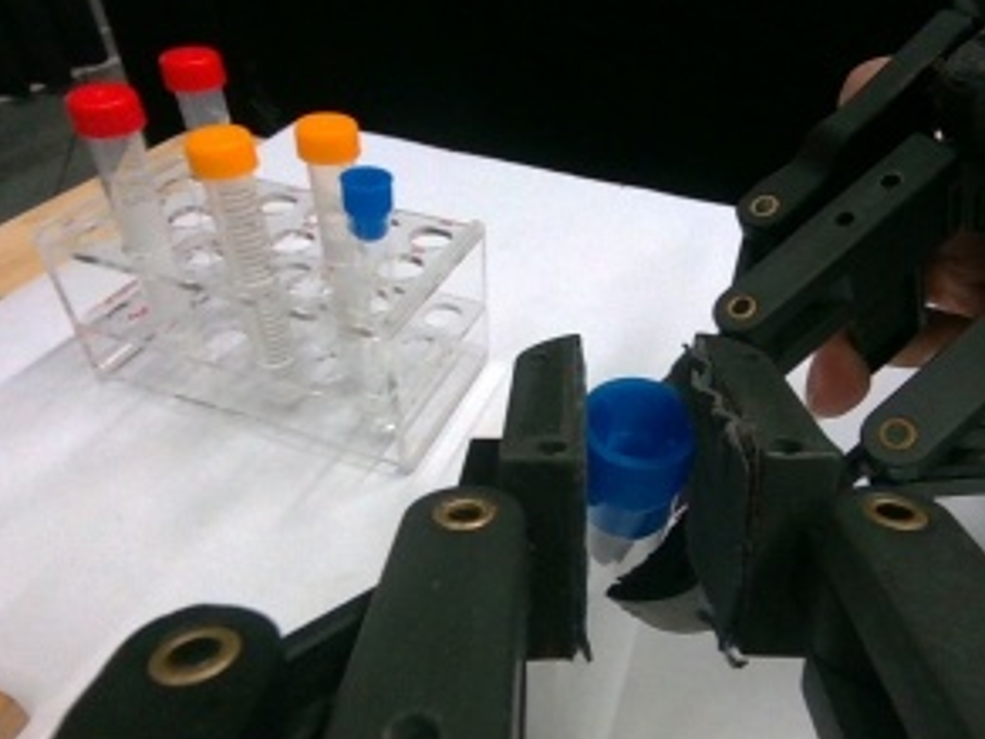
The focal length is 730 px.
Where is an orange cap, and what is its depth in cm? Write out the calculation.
Location: (220, 150)
Opposite edges: (187, 151), (254, 151)
Size in the image = 254 - 187 = 67 px
Real size: about 2.0 cm
Depth = focal length * real size / size in the image = 730 * 2.0 / 67 = 21.8 cm
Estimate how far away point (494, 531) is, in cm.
6.7
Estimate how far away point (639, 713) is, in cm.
22.2
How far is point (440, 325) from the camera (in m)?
0.299
